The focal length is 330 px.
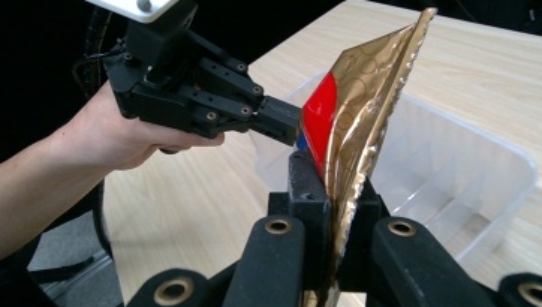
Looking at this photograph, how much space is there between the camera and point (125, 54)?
20.6 centimetres

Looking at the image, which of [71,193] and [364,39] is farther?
[364,39]

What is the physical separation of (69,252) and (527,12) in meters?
2.153

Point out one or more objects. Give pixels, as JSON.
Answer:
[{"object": "foil", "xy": [361, 111]}]

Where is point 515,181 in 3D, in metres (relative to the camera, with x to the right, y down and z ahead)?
(0.178, 0.021, 0.226)

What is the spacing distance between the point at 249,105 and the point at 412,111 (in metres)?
0.159

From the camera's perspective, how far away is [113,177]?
1.802 ft

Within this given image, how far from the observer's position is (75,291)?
141.9 cm

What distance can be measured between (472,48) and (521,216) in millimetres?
264

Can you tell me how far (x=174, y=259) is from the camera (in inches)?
15.28

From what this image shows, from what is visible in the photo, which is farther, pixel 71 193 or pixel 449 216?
pixel 71 193

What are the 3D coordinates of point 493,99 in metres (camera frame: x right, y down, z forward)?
(0.262, -0.063, 0.366)

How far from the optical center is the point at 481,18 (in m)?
1.130

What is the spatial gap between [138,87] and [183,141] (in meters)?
0.053

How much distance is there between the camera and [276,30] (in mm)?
964

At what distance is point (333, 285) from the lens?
0.255 ft

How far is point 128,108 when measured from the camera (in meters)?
0.213

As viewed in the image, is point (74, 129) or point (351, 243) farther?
point (74, 129)
